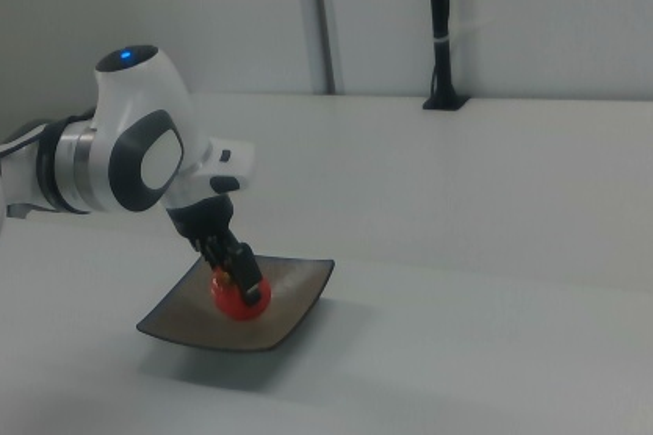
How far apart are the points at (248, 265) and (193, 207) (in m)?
0.096
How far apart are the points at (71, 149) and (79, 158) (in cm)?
1.6
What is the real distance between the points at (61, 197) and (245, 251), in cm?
23.0
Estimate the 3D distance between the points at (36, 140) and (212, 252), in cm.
25.8
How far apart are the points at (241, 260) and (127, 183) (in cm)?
21.1
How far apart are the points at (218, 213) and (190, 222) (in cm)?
3.5
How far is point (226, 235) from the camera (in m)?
1.127
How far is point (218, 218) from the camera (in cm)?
111.0
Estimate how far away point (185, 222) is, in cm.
110.6
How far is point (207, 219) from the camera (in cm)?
110.4
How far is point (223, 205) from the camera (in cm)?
111.1
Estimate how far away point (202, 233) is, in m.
1.114
